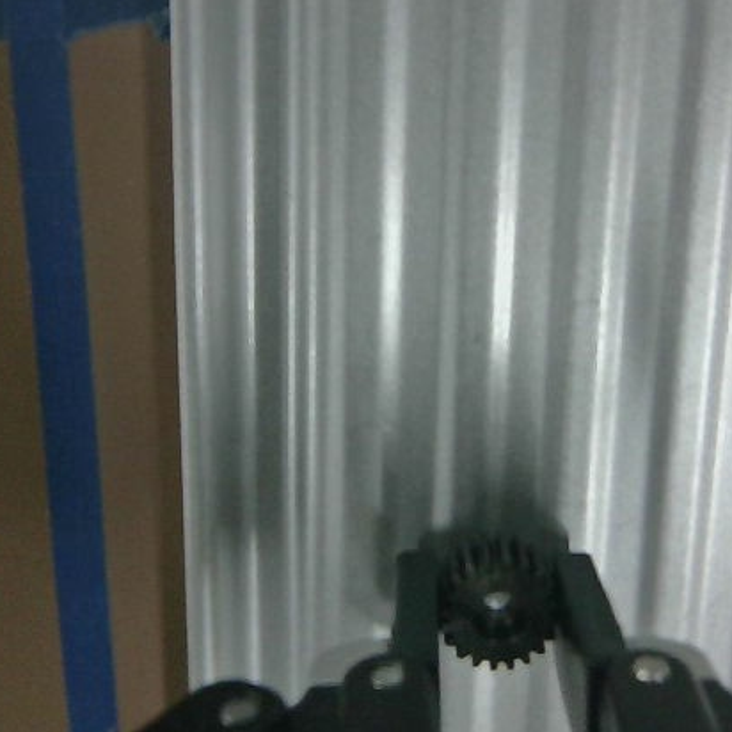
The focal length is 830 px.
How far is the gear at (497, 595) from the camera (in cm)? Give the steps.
True span ≈ 2.2 cm
Opposite edges: (497, 537), (497, 665)
Apparent span = 665 - 537 = 128 px
Depth = focal length · true span / apparent span = 830 · 2.2 / 128 = 14.3 cm
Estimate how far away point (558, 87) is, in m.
0.143
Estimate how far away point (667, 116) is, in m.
0.144
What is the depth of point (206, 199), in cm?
14.4
